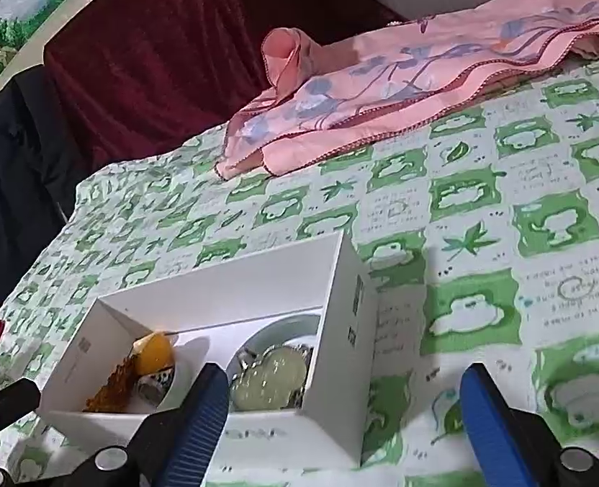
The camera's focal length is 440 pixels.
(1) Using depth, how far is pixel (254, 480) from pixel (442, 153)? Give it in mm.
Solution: approximately 240 mm
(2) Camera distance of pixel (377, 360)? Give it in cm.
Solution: approximately 19.1 cm
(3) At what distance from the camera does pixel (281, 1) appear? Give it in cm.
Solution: approximately 55.9 cm
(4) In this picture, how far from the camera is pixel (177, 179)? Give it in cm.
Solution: approximately 52.8 cm
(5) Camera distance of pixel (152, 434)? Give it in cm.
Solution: approximately 8.6 cm
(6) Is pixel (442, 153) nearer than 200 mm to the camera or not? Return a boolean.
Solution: false
